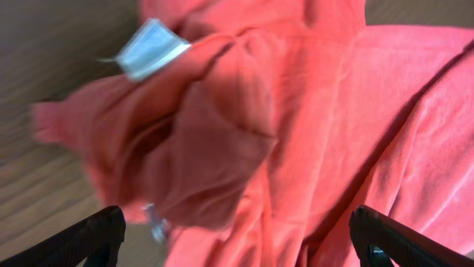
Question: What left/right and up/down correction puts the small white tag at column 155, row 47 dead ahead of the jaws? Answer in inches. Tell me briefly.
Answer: 2in to the left and 2in up.

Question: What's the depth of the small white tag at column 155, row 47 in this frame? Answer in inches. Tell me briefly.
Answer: Close to 5in.

